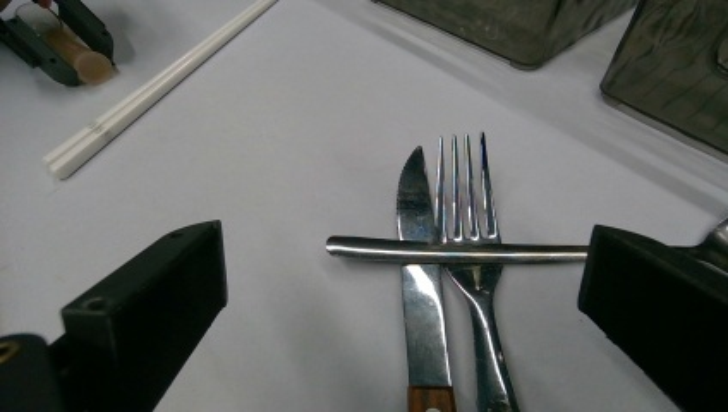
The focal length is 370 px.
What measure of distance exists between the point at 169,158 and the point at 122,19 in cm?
20.1

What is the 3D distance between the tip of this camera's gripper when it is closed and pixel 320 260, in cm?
4.5

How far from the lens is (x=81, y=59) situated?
23.8 centimetres

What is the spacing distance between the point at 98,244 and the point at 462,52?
21.5 centimetres

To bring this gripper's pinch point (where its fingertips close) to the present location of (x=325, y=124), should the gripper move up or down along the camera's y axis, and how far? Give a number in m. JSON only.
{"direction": "up", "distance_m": 0.049}

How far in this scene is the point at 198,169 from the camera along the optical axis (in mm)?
186

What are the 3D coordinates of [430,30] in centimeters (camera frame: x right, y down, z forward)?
(4.3, -11.4, 24.2)

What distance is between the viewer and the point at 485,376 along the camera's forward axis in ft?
0.368

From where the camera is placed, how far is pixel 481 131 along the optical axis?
0.180 meters

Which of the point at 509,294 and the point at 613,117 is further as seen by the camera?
the point at 613,117

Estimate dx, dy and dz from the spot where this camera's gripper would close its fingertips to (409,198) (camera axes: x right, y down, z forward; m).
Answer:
(0.010, -0.010, 0.044)

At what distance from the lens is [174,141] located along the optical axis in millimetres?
202

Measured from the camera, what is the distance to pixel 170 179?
18.4cm

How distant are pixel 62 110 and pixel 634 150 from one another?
12.57 inches

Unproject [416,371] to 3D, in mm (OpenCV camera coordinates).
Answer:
(16, 51, 114)

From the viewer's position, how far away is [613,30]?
0.220 metres

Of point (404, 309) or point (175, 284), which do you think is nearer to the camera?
point (175, 284)

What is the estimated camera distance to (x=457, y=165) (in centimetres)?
16.6

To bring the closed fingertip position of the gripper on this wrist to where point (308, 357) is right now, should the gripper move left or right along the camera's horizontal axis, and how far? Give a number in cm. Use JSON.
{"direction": "left", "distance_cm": 2.7}

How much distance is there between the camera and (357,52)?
23.5 centimetres

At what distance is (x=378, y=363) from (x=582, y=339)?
0.214 ft

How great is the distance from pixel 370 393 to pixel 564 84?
0.179 m

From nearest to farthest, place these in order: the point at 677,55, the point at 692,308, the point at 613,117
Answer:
the point at 692,308, the point at 677,55, the point at 613,117

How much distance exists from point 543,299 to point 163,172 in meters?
0.180

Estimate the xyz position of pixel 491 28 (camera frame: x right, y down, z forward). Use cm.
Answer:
(7.2, -9.9, 20.8)

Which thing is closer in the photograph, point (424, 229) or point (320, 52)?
point (424, 229)

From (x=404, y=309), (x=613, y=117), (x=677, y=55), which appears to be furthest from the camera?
(x=613, y=117)
